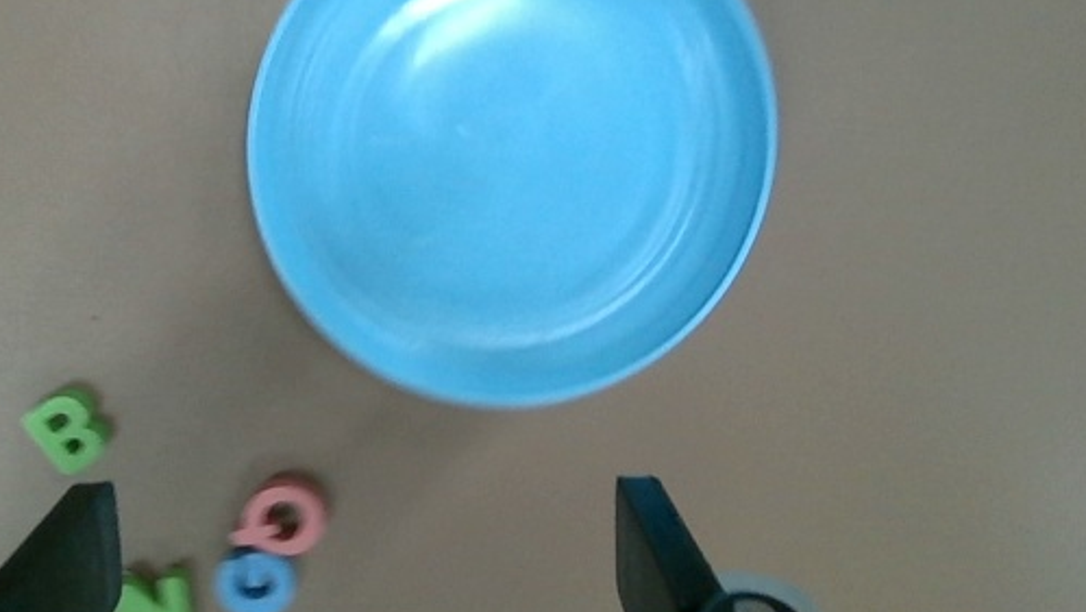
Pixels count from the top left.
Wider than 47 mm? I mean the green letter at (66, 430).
No
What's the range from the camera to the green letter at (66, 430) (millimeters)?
Approximately 340 mm
